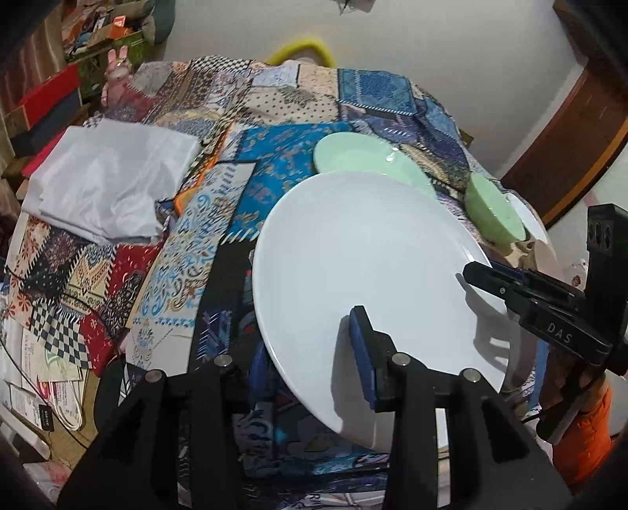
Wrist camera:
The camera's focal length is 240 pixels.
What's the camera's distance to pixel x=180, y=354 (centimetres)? 15
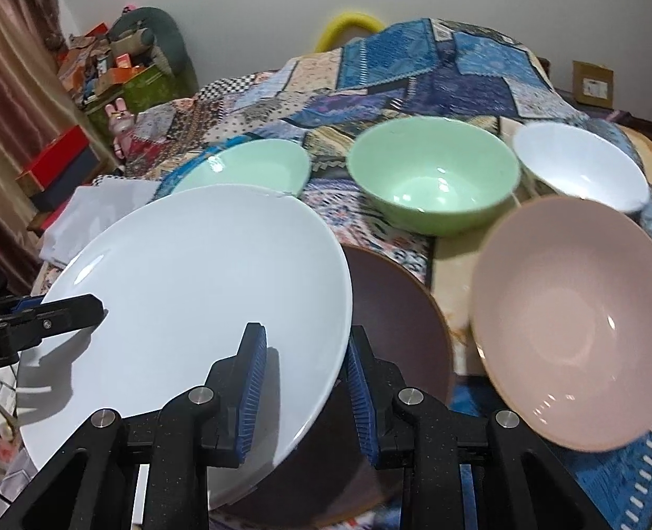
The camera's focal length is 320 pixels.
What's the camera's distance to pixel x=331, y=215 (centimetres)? 28
